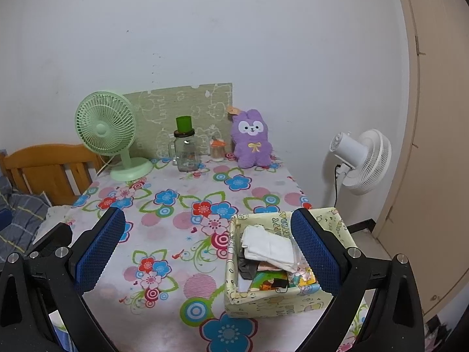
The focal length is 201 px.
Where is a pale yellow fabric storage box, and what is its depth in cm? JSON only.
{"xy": [273, 298], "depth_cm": 17.8}
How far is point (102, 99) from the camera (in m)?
0.519
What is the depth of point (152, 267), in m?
0.333
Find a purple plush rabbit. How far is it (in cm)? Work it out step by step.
Position in the image: (251, 139)
Edges: (232, 140), (268, 136)
Span in the image = sqrt((268 - 232)**2 + (140 - 136)**2) = 36 px
Physical span ~ 12.9 cm
Depth = focal length * physical span / span in the image = 201 * 12.9 / 36 = 72.0 cm
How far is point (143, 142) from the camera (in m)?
0.804
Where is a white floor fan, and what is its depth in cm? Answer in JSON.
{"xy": [362, 160], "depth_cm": 61.7}
